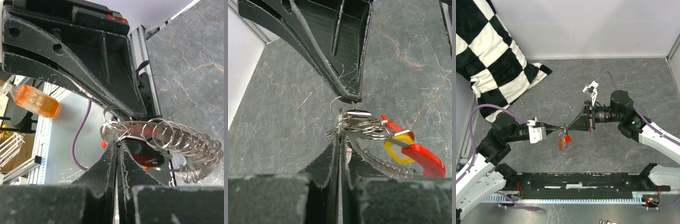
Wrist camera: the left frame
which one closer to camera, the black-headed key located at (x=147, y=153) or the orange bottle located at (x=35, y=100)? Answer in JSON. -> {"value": "black-headed key"}
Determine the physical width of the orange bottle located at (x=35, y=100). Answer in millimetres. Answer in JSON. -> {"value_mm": 86}
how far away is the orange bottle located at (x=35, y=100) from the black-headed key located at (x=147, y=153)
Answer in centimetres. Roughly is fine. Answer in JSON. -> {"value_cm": 71}
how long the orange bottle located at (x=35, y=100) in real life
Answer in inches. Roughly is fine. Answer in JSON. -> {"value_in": 8}
